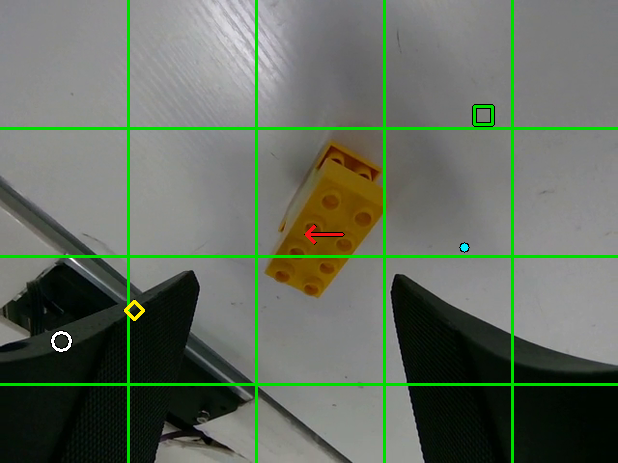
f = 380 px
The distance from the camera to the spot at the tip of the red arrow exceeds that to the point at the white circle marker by 91 millimetres.
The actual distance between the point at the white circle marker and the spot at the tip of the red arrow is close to 107 millimetres.
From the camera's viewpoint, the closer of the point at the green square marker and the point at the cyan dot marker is the point at the green square marker.
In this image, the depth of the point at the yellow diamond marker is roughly 101 millimetres.
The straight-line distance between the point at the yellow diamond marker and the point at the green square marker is 181 millimetres.
